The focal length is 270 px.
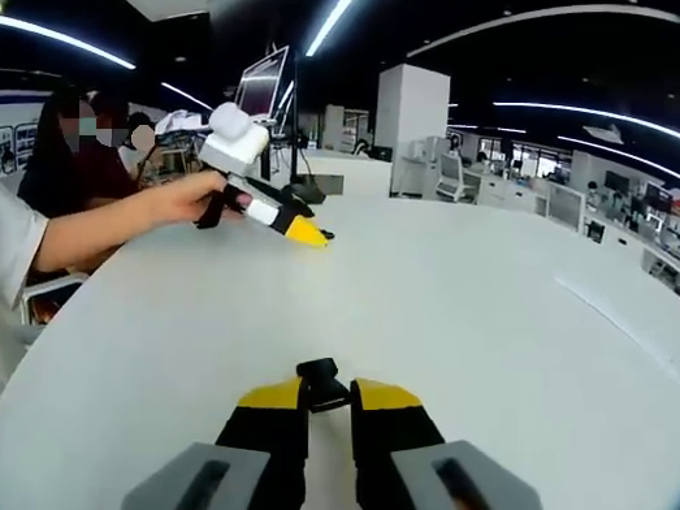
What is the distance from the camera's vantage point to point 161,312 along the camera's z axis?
18.0cm

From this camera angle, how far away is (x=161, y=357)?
0.454 ft

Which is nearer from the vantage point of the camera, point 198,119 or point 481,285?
point 481,285

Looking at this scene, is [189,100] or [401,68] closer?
[401,68]

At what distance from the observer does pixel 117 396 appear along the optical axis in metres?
0.101

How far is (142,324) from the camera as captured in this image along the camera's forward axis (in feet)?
0.533

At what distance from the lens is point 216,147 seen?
268 millimetres

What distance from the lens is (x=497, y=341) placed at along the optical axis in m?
0.180

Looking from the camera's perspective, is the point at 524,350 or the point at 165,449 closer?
the point at 165,449

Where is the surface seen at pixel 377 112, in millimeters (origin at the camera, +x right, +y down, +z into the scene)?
(781, -2902, 5012)

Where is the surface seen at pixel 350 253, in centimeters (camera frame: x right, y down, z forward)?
(1.2, -0.2, 31.9)

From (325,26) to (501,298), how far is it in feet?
13.533

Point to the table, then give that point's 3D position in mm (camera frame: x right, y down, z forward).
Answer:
[463, 316], at (104, 51, 210)

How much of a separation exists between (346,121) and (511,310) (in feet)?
19.631

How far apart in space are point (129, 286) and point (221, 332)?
0.126 meters

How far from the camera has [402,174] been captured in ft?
15.040

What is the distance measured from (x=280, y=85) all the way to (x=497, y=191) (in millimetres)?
2586

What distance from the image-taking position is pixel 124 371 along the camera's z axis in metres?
0.119
